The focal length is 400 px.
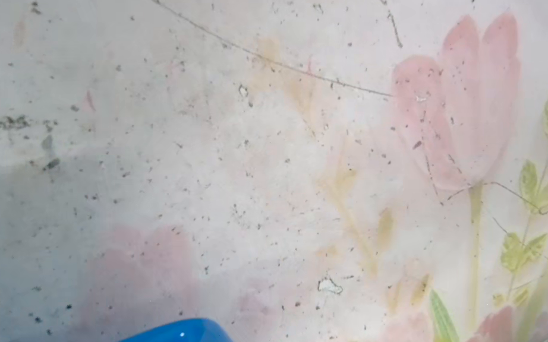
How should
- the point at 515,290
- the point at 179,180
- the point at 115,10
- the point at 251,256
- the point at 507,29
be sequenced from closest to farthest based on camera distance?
the point at 115,10, the point at 179,180, the point at 251,256, the point at 507,29, the point at 515,290

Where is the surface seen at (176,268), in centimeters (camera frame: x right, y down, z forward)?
(-4.5, 4.3, 18.3)

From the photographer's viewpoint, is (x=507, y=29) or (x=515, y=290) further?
(x=515, y=290)

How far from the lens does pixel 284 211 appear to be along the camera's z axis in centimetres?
20.2

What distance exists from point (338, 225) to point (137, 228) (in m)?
0.10

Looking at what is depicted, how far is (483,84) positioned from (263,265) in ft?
0.55

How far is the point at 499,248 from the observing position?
0.28 m

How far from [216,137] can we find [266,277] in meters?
0.07

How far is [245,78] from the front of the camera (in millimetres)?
180

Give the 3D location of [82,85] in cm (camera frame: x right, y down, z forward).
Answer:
(-7.2, -3.0, 15.4)

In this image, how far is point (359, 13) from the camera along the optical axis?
7.79 inches

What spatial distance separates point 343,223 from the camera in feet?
0.72

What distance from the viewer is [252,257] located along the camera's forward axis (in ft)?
0.65

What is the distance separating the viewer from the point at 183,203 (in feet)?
0.59

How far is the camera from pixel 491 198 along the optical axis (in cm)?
26.9

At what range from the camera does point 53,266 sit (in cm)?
16.1

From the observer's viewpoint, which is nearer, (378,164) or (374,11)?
(374,11)

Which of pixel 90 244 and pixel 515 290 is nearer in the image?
pixel 90 244

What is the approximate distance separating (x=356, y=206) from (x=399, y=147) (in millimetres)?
40

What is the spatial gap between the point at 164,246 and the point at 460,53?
190 millimetres

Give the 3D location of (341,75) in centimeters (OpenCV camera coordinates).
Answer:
(3.3, -4.4, 20.0)

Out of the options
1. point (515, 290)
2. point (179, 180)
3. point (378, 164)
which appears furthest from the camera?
point (515, 290)

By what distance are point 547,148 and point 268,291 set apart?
225mm
